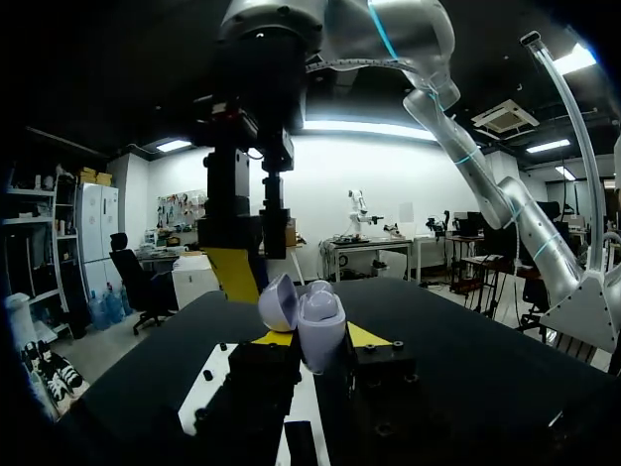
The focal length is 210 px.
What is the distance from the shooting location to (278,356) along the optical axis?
6.7cm

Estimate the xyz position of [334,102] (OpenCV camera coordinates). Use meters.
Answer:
(0.338, -2.030, 2.780)

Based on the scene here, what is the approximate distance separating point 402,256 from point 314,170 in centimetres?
181.5

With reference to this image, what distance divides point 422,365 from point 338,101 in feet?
11.189

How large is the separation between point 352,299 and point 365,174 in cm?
297.4

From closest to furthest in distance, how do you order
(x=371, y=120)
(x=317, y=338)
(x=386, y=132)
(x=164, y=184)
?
(x=317, y=338), (x=371, y=120), (x=386, y=132), (x=164, y=184)

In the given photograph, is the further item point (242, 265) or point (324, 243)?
point (324, 243)

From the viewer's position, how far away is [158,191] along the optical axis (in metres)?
3.030

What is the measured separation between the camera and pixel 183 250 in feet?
8.539

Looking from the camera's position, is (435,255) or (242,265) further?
(435,255)

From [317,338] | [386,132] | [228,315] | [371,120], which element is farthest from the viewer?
[386,132]

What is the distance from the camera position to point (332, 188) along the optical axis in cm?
313.7

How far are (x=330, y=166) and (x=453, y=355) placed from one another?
3.191 meters

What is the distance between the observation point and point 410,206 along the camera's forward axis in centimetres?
275.1

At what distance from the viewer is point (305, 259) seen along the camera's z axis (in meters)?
3.097

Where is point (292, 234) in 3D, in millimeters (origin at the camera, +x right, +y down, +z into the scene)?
(-219, 17, 2503)

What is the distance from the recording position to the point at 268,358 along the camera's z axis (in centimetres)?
6.6

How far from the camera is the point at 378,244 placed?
2.259 m

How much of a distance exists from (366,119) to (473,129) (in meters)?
1.998

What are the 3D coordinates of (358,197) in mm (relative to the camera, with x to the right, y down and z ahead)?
(660, -492, 2822)

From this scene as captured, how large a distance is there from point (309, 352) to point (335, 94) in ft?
11.150

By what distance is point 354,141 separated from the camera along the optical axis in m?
3.193

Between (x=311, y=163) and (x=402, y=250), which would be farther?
(x=311, y=163)
